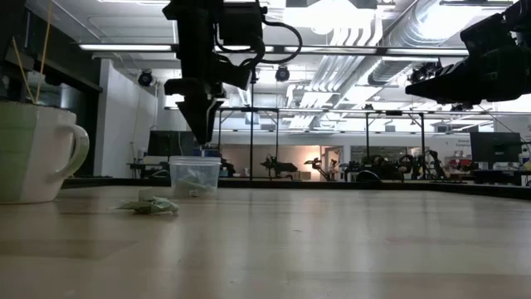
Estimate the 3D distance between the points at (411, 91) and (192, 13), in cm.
35.1
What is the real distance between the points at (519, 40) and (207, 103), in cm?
46.5
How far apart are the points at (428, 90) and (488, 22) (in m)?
0.11
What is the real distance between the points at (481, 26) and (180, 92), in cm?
41.6
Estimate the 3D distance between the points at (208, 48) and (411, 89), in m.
0.32
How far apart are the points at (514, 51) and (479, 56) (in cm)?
9.9
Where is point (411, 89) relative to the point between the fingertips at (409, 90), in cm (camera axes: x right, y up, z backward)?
0.0, 0.1, 0.5
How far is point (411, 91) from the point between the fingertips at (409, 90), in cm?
0.6
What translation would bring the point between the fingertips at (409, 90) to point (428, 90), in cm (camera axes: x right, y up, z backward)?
2.0, -0.2, 1.5
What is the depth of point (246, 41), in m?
0.44
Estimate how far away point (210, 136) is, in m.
0.48
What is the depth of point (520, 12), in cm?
38.3
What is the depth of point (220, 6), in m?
0.43
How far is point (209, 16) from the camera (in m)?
0.42
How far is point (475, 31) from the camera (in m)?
0.38
